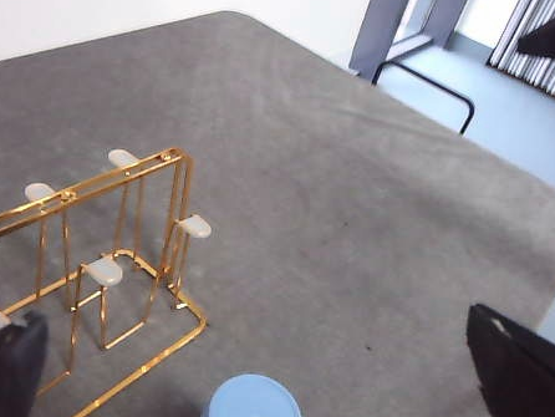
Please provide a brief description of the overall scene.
A gold-coloured wire rack with white-tipped prongs stands on a grey surface, and a light blue round object is partly visible nearby. Dark gripper parts appear at the edges of the view. In the background there are a pale wall, a blue-grey floor and a bright window area.
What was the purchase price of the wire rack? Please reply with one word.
Unknown
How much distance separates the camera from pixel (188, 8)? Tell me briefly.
Seen from the camera, pixel (188, 8) lies at a depth of 107.6 cm.
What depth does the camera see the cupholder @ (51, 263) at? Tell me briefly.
Along the camera's viewing axis, the cupholder @ (51, 263) is 56.9 cm out.
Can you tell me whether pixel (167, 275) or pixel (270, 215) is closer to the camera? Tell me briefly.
Of pixel (167, 275) and pixel (270, 215), the one in front from the camera's view is pixel (167, 275).
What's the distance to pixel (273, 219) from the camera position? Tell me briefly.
Along the camera's viewing axis, pixel (273, 219) is 71.0 cm out.
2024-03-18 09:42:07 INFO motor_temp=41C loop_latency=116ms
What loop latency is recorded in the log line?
The recorded loop latency is 116 ms.
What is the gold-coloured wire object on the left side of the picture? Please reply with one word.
Rack
